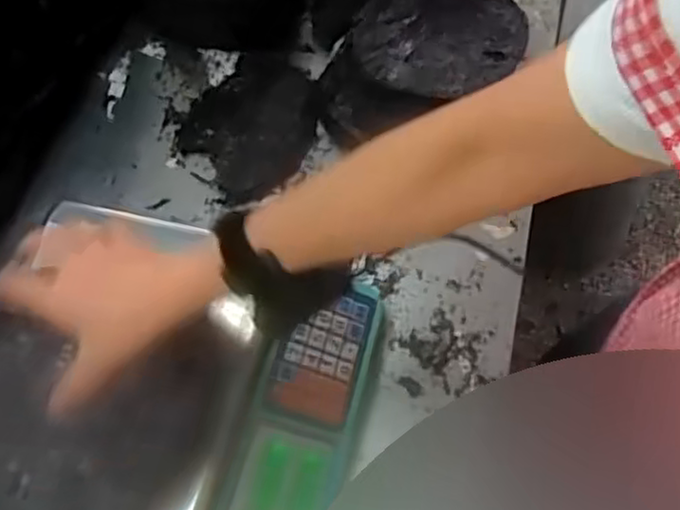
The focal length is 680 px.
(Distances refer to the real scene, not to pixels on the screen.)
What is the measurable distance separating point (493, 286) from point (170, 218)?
352 mm

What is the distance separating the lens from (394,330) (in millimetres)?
685

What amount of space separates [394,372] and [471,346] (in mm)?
79

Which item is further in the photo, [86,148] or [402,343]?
[86,148]

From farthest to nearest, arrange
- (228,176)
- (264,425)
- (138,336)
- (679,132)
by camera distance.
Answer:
(228,176) > (264,425) > (138,336) > (679,132)

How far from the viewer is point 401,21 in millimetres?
755

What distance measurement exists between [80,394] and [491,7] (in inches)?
23.12

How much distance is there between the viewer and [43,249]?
502mm

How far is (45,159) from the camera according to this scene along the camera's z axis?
2.664 feet

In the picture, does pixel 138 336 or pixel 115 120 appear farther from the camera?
pixel 115 120

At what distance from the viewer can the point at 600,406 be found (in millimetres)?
599

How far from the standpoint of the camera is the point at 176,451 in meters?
0.572

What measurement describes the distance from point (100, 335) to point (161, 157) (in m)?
0.354

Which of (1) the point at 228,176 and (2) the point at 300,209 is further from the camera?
(1) the point at 228,176

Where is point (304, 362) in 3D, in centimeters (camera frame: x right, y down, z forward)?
(-2.7, 8.8, 62.2)

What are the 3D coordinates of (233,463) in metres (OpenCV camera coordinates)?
(-0.079, 0.157, 0.587)

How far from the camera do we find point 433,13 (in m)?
0.755

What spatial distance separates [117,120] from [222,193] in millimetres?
180

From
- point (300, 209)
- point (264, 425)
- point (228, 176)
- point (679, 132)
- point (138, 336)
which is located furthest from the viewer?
point (228, 176)

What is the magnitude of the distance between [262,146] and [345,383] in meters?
0.288

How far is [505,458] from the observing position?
62.5 centimetres

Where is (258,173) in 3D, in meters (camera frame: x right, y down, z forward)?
(-0.088, -0.093, 0.763)

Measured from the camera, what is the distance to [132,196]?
2.557 feet
